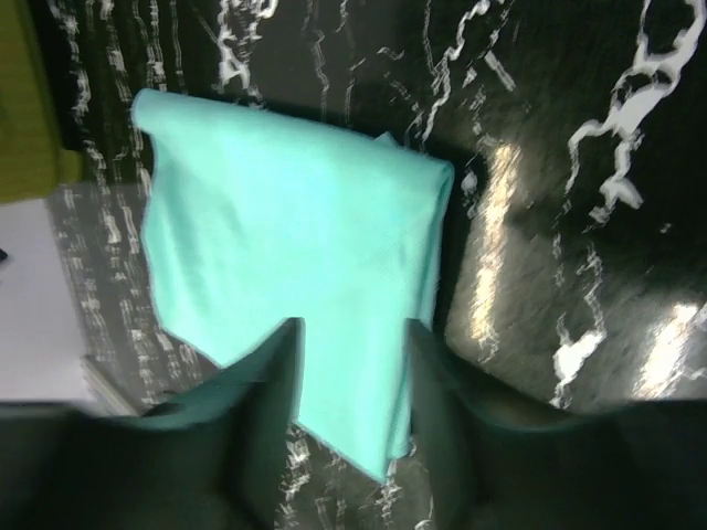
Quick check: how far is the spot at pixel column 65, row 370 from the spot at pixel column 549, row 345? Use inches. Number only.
34.3
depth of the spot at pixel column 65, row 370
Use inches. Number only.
30.8
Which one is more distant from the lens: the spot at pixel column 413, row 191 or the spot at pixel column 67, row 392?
spot at pixel column 67, row 392
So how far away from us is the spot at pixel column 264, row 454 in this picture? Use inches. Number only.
3.3
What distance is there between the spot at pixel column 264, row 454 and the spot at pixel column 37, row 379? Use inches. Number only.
34.5
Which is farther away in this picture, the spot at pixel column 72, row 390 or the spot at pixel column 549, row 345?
spot at pixel column 72, row 390
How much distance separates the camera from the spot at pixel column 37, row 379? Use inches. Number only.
29.6
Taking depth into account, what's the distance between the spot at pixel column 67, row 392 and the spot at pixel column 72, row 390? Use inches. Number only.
0.3
